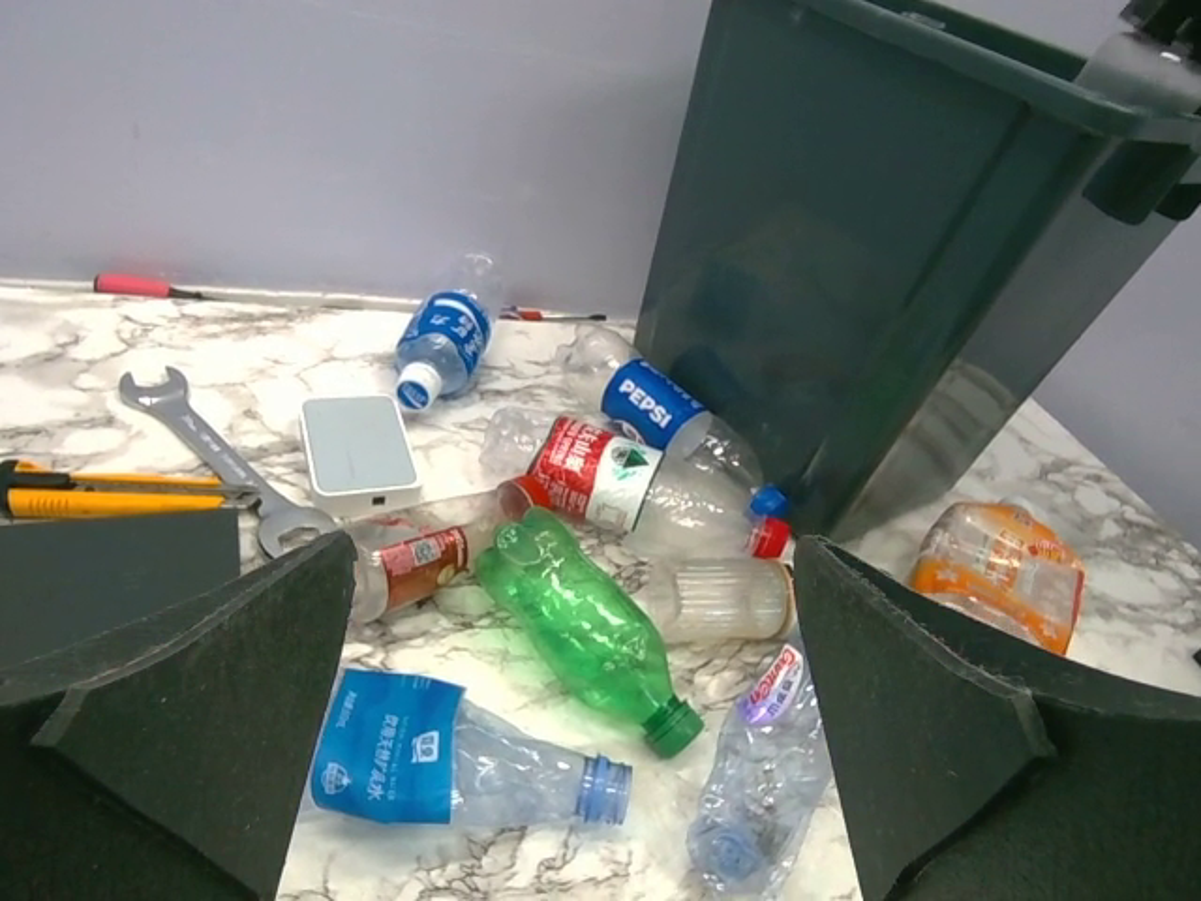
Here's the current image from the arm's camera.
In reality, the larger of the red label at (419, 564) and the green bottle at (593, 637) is the green bottle.
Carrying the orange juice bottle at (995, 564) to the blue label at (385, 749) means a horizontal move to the left in the frame.
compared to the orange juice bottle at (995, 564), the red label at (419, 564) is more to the left in this shot.
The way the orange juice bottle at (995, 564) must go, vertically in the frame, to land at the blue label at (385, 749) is down.
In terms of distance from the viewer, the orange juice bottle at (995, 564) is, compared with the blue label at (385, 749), farther.
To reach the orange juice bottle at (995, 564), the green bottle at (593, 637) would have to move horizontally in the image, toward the right.
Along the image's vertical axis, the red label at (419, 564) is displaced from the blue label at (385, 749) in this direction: up.
